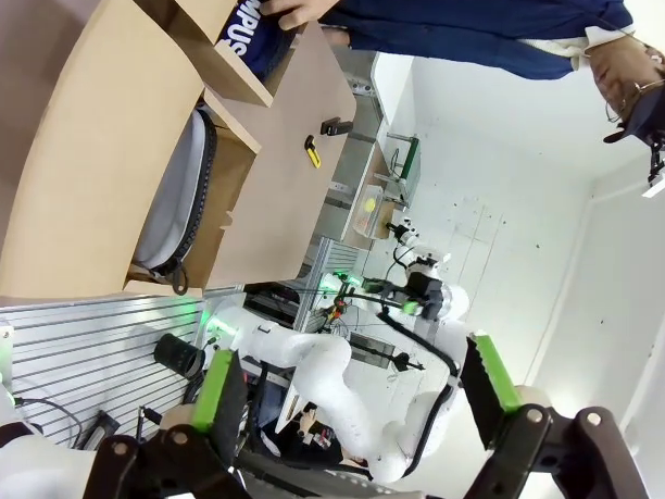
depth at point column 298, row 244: 114.7 cm
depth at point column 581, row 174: 341.7 cm
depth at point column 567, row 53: 60.5 cm
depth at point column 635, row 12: 133.7 cm
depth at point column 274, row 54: 53.6 cm
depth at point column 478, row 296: 358.5 cm
